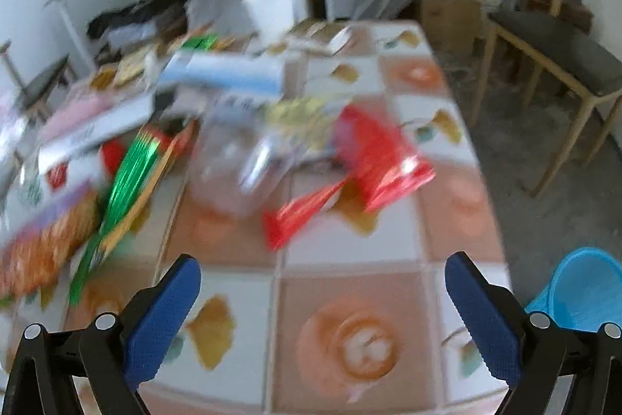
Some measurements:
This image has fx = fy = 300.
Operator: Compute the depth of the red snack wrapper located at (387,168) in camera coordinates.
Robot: 21.3 cm
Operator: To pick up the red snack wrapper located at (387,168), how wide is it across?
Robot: 5.1 cm
